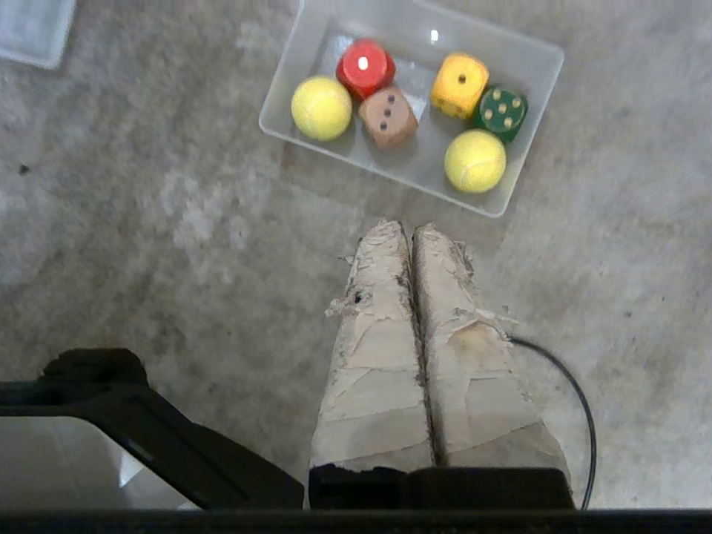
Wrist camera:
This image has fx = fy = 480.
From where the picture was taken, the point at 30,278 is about 23.0 inches away.
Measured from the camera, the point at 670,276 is 20.8 inches away.
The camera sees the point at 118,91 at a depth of 22.4 inches.
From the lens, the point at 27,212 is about 22.9 inches away.
